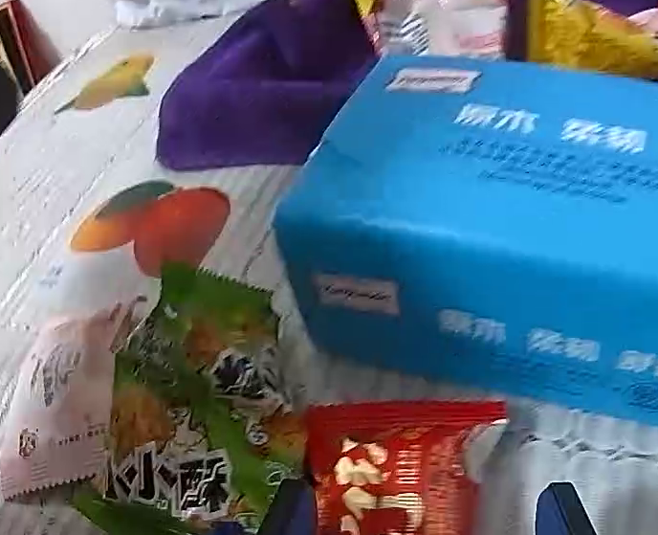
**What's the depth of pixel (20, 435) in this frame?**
7.1 in or so.

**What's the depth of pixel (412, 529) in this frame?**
4.7 in or so.

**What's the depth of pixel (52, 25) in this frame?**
26.8 in or so.

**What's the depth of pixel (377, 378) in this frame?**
6.8 in or so.

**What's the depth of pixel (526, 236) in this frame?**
4.8 in or so.

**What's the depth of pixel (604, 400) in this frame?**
5.5 in or so.

